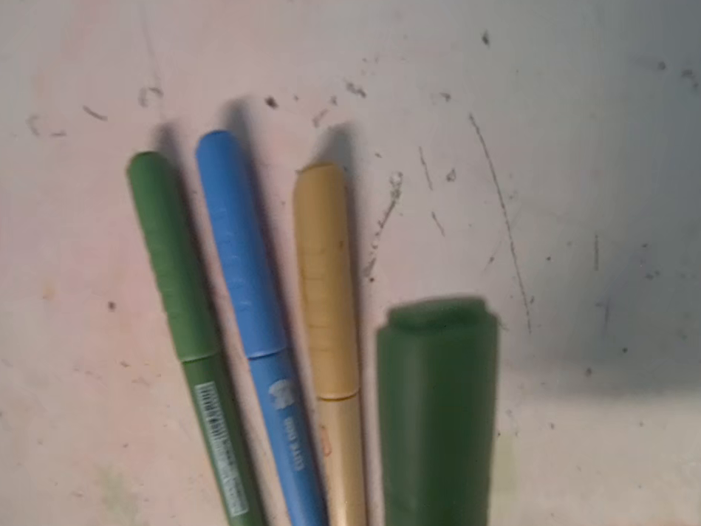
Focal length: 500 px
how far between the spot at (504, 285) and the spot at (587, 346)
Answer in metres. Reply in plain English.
The actual distance between the spot at (504, 285) and the spot at (587, 346) is close to 0.025 metres.
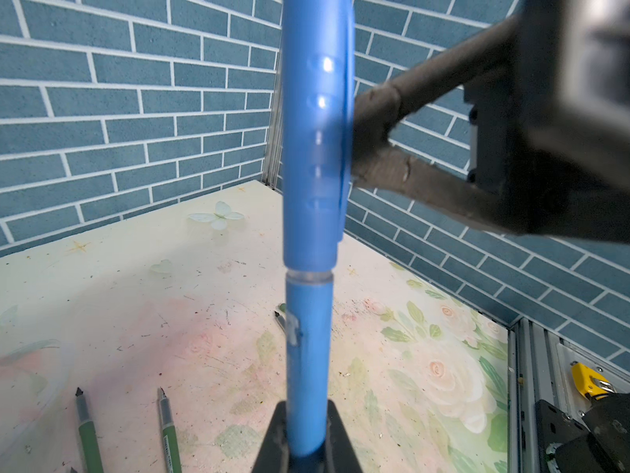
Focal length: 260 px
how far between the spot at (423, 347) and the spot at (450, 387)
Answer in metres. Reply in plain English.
The actual distance between the spot at (423, 347) and the spot at (450, 387) is close to 0.064 metres.
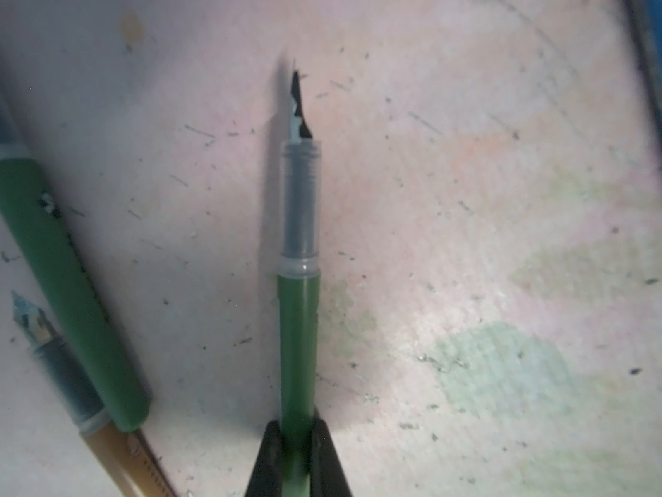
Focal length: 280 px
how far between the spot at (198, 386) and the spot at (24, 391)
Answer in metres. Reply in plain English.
The actual distance between the spot at (198, 386) and the spot at (24, 391) is close to 0.060 metres.
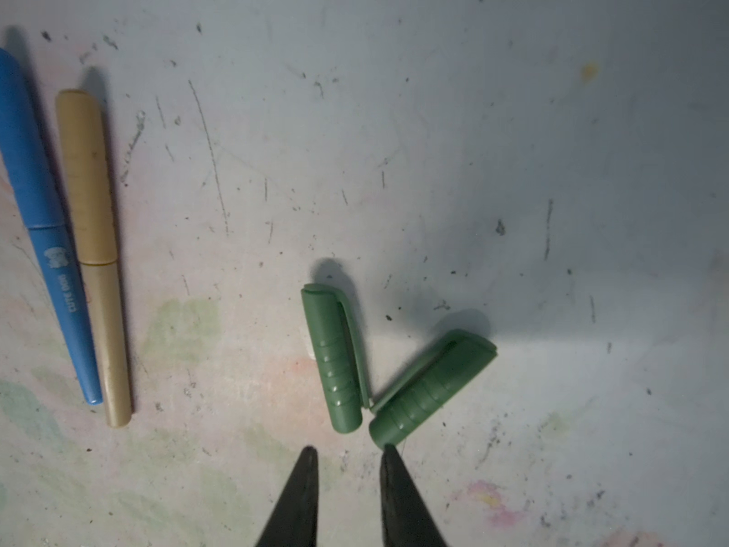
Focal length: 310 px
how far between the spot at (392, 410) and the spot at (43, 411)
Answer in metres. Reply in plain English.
The actual distance between the spot at (392, 410) and the spot at (43, 411) is close to 0.195 metres.
